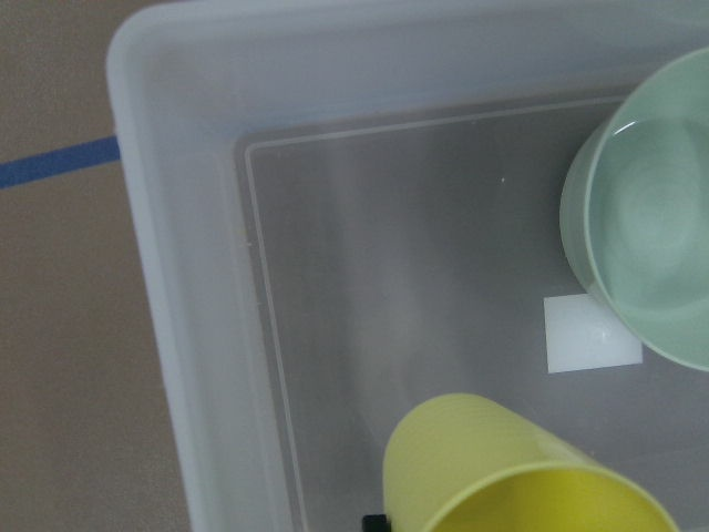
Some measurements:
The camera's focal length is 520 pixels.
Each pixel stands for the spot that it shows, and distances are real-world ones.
Please give distance of point <565, 169> from point <37, 495>. Approximately 27.2cm.
How far off is point <591, 256> from point <101, 438>? Straight line: 21.3cm.
How far into the scene is point <591, 256>, counting from the camera? About 18.3cm.
the depth at point <37, 495>? That's 22.3cm.
